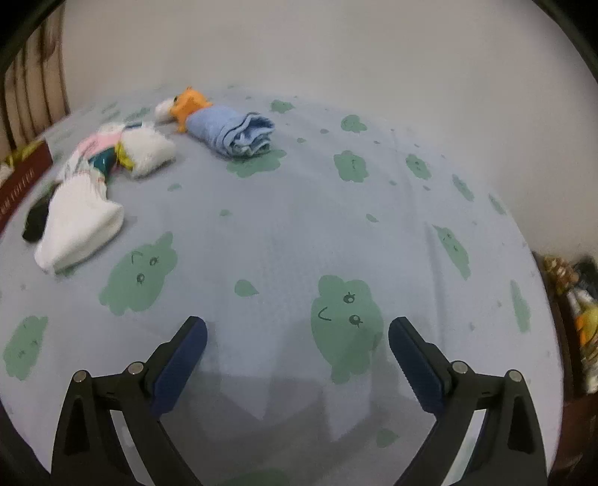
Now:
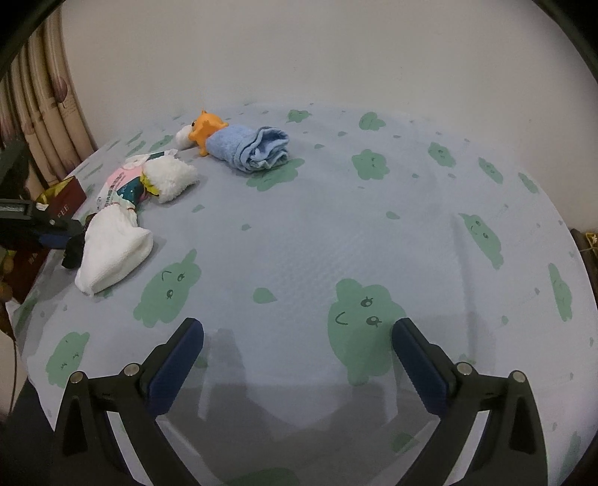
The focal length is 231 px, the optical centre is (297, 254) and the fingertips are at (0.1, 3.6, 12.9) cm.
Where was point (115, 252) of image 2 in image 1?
[83, 227]
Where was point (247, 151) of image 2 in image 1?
[232, 135]
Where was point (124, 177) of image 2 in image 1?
[97, 145]
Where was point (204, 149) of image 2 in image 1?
[183, 127]
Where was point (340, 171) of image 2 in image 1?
[321, 168]
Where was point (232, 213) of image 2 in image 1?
[210, 197]
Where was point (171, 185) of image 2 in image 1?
[148, 160]
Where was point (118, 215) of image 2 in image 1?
[88, 186]
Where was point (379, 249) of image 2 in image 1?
[359, 249]
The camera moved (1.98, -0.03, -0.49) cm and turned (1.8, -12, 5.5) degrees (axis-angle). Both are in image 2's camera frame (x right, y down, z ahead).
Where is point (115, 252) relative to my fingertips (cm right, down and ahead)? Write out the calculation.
Match in image 1: (83, 227)
Lens distortion: too large to triangulate
Depth by eye ≈ 13.9 cm
Right of the camera ≈ -14.2 cm
Down from the camera ≈ -0.1 cm
From the fingertips = (right, down, depth) - fingertips = (-14.2, -0.1, 13.9) - (0.1, 3.6, 12.9) = (-14.3, -3.7, 1.0) cm
Between the fingers? no
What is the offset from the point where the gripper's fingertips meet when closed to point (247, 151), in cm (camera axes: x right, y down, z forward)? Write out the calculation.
Match in image 1: (232, 135)
Lens distortion: too large to triangulate
Depth by eye ≈ 21.1 cm
Right of the camera ≈ -5.0 cm
Down from the camera ≈ -10.2 cm
From the fingertips = (right, down, depth) - fingertips = (-5.0, -10.2, 21.1) - (0.1, 3.6, 12.9) = (-5.1, -13.8, 8.2) cm
Between the fingers? no
